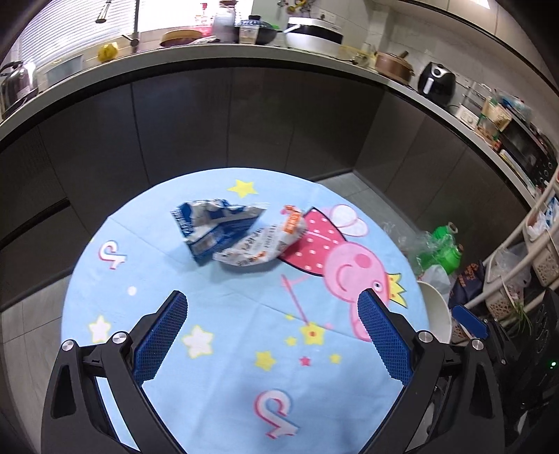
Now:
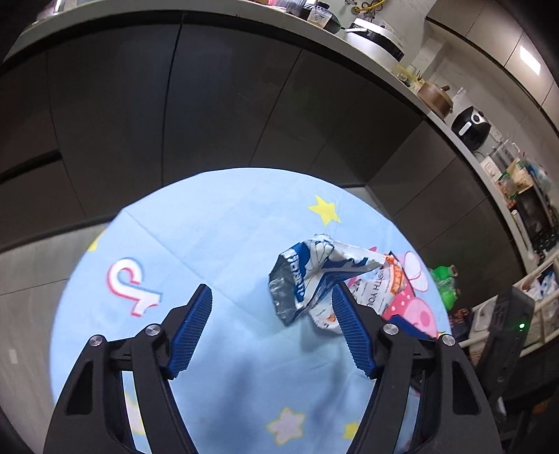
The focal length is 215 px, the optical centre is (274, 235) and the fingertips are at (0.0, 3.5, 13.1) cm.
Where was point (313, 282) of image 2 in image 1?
[203, 228]
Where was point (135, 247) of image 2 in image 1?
[114, 235]
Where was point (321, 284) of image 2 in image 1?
[215, 231]
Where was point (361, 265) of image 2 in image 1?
[240, 211]
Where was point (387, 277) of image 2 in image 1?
[282, 221]
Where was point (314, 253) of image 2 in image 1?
[194, 207]
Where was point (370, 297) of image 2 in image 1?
[267, 238]
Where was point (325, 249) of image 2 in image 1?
[200, 204]
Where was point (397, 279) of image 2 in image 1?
[292, 220]
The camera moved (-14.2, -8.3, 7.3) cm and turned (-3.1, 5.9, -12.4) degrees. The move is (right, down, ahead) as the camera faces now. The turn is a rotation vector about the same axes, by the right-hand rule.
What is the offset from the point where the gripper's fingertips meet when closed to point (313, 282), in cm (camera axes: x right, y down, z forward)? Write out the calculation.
Match in image 1: (203, 228)
Lens distortion: small
Without the rotation = (203, 228) rotated by (3.1, -5.9, 12.4) degrees = (182, 198)
Disparity in x = 182 - 313 = -131 px
Pixels from centre = 182 - 274 = -92 px
Depth = (focal length * move right - pixels from centre * move ahead) / disparity = (215 * (-14.2) - (-92) * 7.3) / (-131) = (-3053 - (-671.6)) / (-131) = -2381.4 / (-131) = 18.2 cm
Right of the camera ~ 3.4 cm
Down from the camera ~ 4.1 cm
From the fingertips = (right, down, depth) - fingertips = (3.4, 4.1, 18.2) - (0.0, 3.5, 13.1) = (3.4, 0.6, 5.1) cm
Would the fingertips close on that exact spot? no
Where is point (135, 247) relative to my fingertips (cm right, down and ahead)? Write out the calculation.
Match in image 1: (114, 235)
Lens distortion: too large to triangulate
Estimated depth ~ 17.0 cm
Right of the camera ~ -12.9 cm
Down from the camera ~ 1.2 cm
From the fingertips = (right, down, depth) - fingertips = (-12.9, 1.2, 17.0) - (0.0, 3.5, 13.1) = (-12.9, -2.3, 3.9) cm
Would the fingertips close on that exact spot? no
